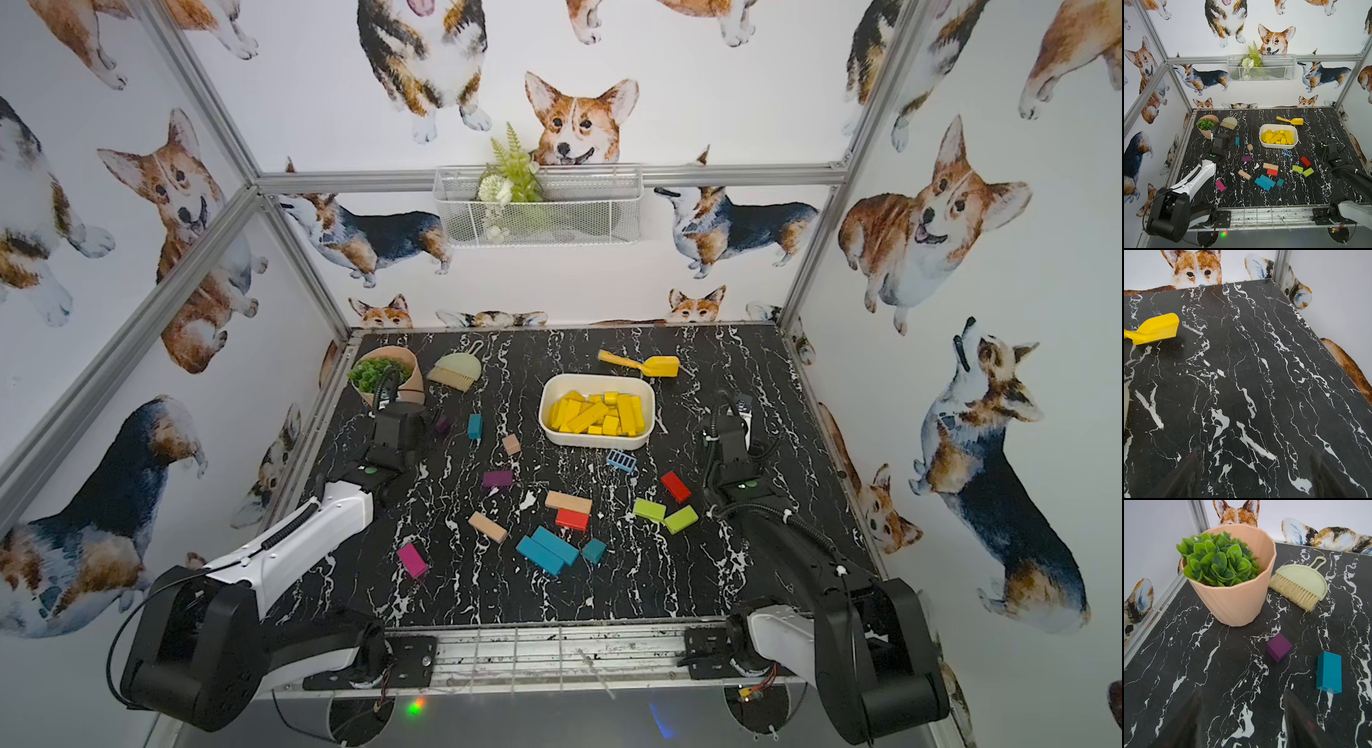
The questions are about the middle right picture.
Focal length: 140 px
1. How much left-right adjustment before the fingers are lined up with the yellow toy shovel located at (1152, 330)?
20.4 cm left.
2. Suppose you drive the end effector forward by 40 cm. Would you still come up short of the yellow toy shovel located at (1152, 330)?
No.
